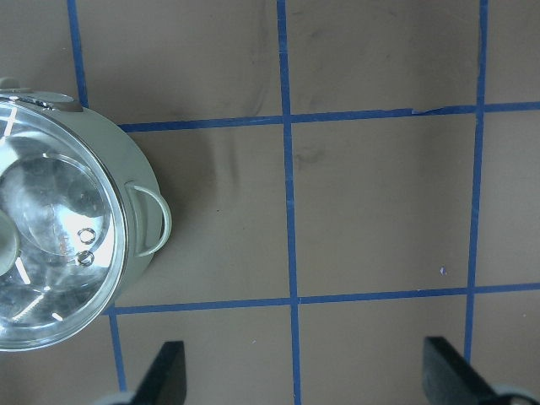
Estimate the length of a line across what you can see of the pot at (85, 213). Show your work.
Real span ≈ 22.4 cm
Opposite edges: (85, 108), (85, 326)
Span in pixels = 326 - 108 = 218 px
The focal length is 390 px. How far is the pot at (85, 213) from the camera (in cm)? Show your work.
Depth = focal length · real span / span in pixels = 390 · 22.4 / 218 = 40.1 cm
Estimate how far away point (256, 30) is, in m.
0.458
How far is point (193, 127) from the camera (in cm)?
47.8
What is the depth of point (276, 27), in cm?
45.7
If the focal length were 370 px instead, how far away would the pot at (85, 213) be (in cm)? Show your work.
Depth = focal length · real span / span in pixels = 370 · 22.4 / 218 = 38.0 cm
